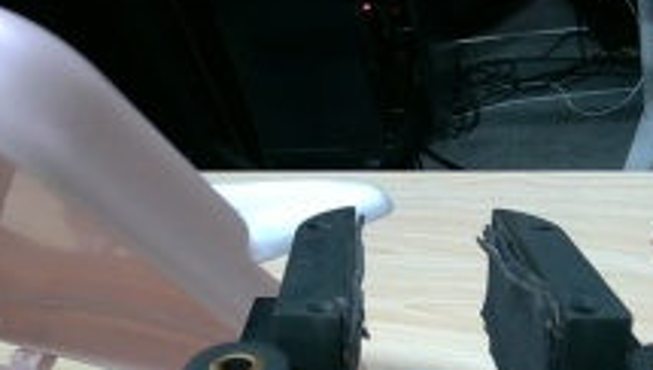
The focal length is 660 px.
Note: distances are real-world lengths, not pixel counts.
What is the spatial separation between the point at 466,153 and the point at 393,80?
30.9 centimetres

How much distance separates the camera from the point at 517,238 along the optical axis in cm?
9.4

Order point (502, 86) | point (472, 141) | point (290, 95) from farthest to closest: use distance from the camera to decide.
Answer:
point (502, 86) > point (472, 141) > point (290, 95)

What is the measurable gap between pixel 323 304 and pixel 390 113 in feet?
5.58

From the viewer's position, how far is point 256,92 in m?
1.72

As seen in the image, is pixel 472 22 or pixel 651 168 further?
pixel 472 22

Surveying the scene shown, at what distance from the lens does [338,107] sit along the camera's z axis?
5.568 feet

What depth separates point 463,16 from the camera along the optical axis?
7.418ft

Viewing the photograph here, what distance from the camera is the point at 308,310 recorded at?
3.08 inches

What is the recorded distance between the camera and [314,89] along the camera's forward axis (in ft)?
5.53

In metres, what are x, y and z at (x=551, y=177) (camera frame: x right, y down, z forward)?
(0.181, -0.006, 0.521)

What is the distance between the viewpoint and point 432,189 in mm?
560

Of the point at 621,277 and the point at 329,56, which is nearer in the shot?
the point at 621,277

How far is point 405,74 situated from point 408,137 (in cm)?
17.4

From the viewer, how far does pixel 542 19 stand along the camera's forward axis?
2162 mm

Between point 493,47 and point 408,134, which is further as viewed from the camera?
point 493,47

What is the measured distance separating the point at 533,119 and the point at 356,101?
22.33 inches

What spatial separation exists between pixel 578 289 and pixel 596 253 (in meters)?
0.38

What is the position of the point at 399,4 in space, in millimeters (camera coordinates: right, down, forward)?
(179, -435, 1611)

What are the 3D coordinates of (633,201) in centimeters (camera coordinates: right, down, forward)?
(22.2, 1.2, 46.3)

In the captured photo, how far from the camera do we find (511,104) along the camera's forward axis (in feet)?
6.65

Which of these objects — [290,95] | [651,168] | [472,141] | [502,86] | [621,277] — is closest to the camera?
[621,277]

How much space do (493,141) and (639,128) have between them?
0.39m
